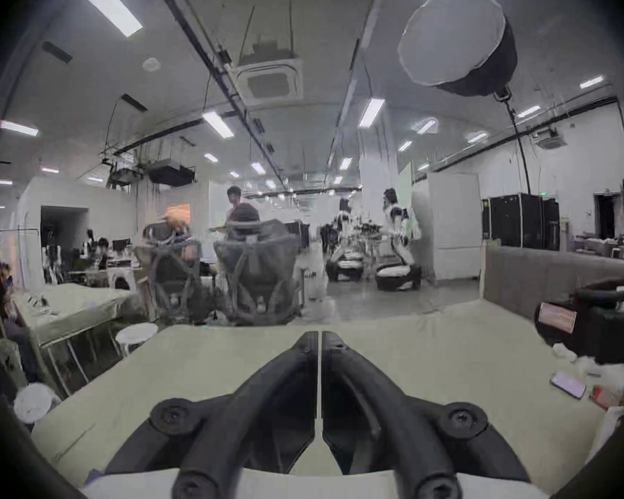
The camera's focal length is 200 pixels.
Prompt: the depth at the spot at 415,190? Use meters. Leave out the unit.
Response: 3.33

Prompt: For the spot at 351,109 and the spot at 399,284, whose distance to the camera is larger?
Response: spot at 351,109

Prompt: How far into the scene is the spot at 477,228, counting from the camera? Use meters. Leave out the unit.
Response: 2.61

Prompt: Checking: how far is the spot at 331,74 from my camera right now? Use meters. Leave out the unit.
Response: 3.70

